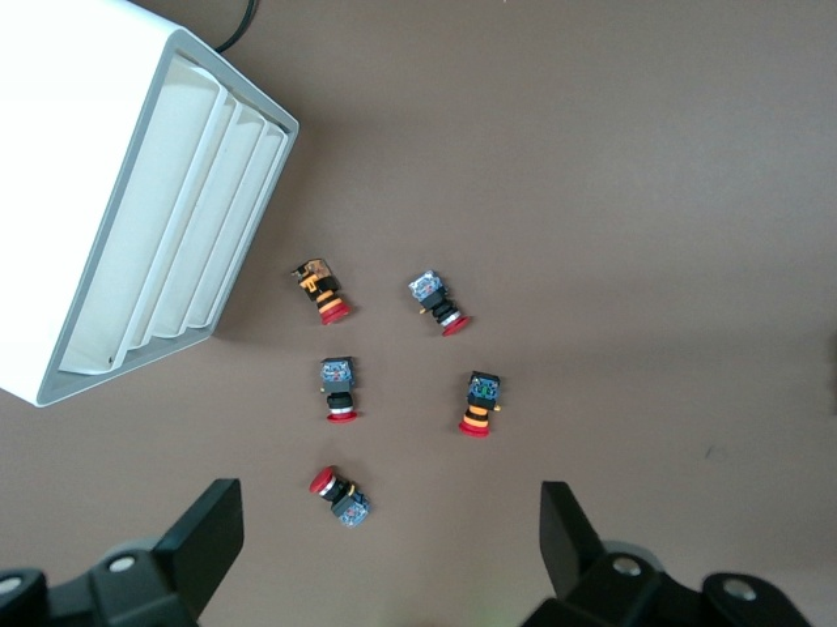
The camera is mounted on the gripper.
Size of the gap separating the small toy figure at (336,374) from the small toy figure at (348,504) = 6.8 centimetres
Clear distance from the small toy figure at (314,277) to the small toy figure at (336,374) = 4.4 centimetres
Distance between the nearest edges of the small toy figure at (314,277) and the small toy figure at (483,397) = 16.7 centimetres
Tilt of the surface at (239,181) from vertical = 4 degrees
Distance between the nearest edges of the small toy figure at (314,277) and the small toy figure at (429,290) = 7.6 centimetres
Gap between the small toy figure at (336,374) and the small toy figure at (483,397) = 12.6 centimetres
